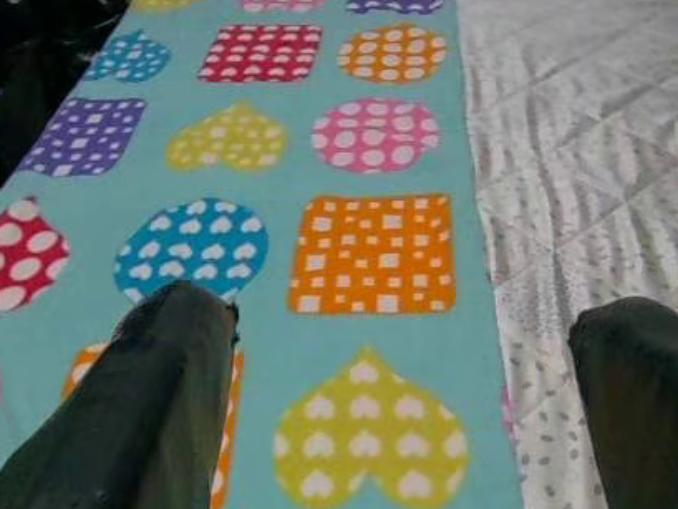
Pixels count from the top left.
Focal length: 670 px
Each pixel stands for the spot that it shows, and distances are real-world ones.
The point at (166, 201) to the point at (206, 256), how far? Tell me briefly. Around 0.09 m.
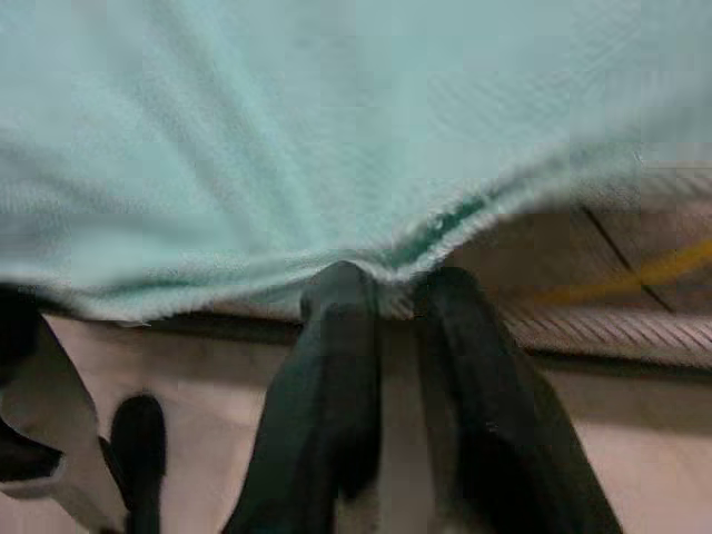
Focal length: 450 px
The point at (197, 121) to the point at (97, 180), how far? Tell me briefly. Around 0.03 m.
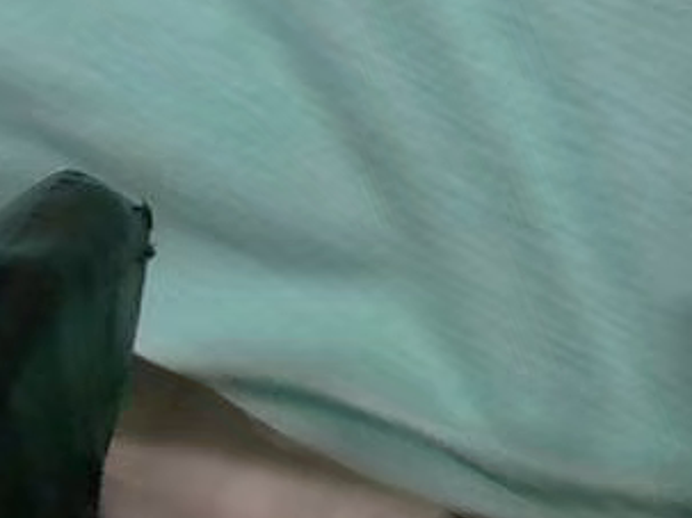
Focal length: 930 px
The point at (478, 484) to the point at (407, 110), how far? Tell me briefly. Around 0.07 m.
